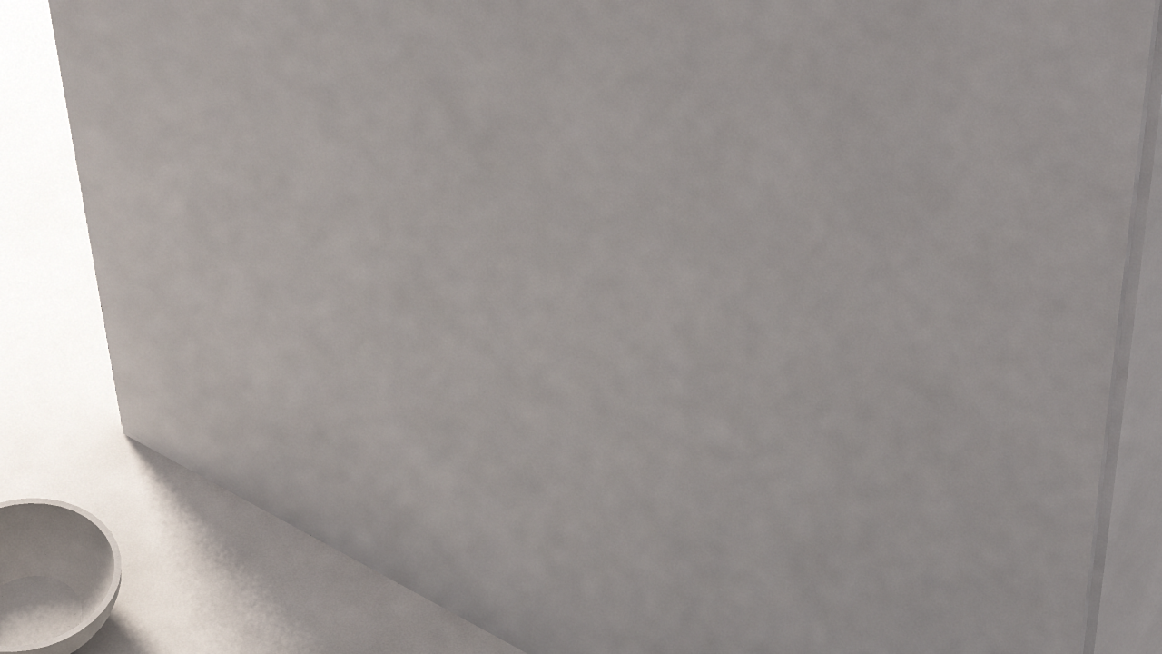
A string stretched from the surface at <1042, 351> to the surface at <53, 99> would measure 0.72 m.
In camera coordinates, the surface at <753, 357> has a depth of 1.31 m.
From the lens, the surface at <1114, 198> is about 1.15 m away.
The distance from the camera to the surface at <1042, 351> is 1.21 m.
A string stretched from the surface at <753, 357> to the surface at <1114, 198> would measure 0.20 m.
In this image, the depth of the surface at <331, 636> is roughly 1.55 m.
